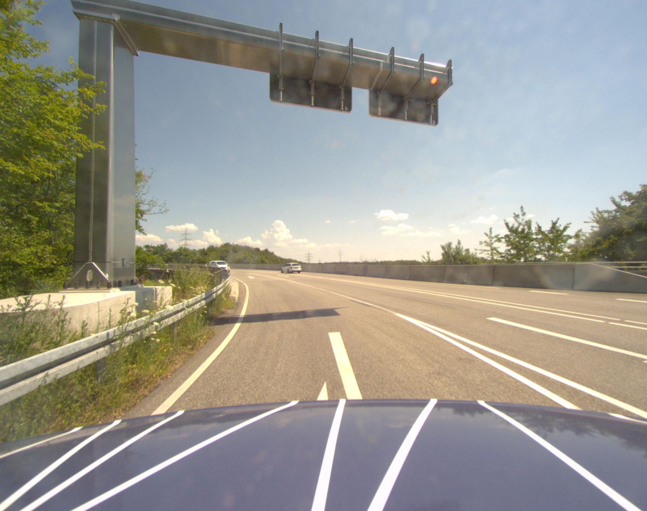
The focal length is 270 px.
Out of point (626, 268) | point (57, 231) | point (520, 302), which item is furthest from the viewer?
point (626, 268)

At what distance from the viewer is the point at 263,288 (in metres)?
17.9

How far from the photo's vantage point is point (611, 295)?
9.53 metres

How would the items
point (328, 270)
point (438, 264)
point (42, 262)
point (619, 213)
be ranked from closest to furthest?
point (42, 262), point (619, 213), point (438, 264), point (328, 270)

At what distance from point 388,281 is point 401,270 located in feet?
7.83

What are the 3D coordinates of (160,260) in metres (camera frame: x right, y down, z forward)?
(-9.81, 0.35, 17.24)

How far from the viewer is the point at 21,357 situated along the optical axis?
3471 millimetres

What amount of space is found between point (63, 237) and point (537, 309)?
56.3 ft

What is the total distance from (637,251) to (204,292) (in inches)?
852

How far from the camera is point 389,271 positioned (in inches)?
922

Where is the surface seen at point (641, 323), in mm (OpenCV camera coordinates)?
(7365, 1568, 5600)

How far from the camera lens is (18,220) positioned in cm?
1110

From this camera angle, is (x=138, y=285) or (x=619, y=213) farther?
(x=619, y=213)

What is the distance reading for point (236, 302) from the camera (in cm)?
1183

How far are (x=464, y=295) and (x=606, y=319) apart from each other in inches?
211

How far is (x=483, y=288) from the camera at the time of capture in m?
13.5

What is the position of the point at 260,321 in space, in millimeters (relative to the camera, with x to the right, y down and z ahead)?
(-1834, 1995, 8143)

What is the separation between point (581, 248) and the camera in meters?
15.7

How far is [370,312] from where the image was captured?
338 inches

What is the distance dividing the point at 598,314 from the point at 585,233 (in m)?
17.1

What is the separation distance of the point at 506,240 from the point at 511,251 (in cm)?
223

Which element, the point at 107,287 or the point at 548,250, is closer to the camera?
the point at 107,287

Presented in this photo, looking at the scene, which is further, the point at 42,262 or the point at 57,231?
the point at 57,231
